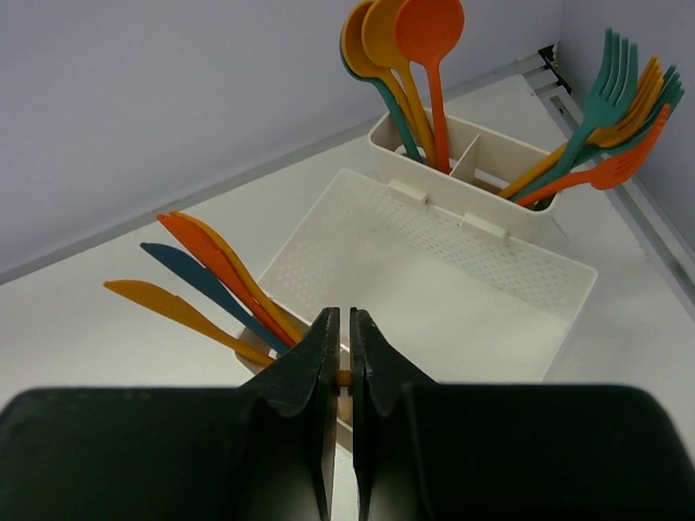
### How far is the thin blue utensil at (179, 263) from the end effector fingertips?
Measured at the fingertips, my distance to the thin blue utensil at (179, 263) is 0.124 m.

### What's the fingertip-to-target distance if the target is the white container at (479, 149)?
From the fingertips, the distance to the white container at (479, 149) comes to 0.191 m.

